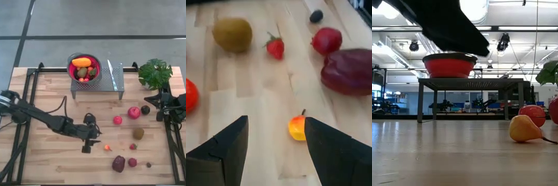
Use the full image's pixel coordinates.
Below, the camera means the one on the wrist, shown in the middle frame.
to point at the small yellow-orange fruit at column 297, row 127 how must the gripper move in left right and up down 3.3cm right, 5.5cm down.
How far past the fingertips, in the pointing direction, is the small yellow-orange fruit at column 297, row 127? 8.4cm.
